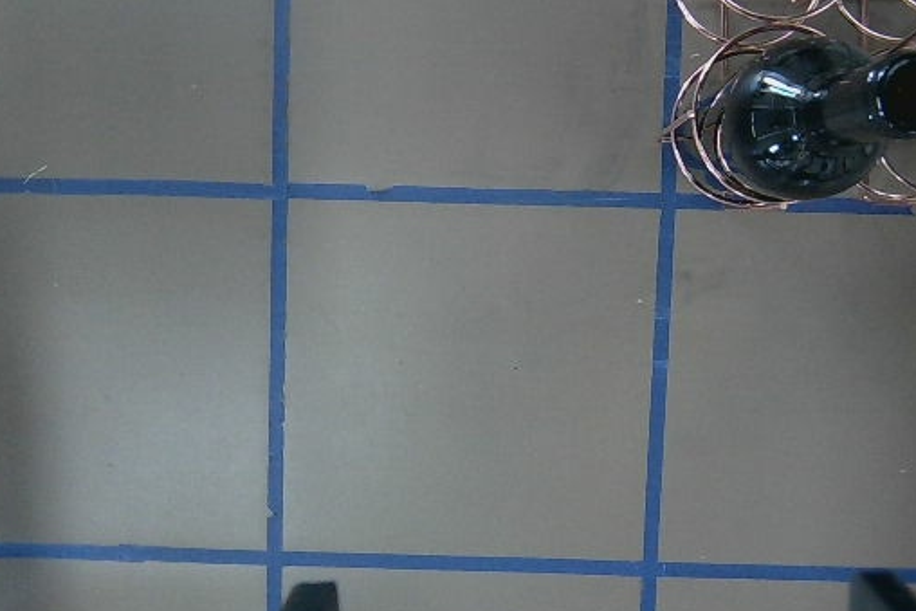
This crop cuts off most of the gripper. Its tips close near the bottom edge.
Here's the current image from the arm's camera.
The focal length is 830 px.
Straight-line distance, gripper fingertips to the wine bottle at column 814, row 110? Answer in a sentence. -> The fingertips are 0.241 metres from the wine bottle at column 814, row 110.
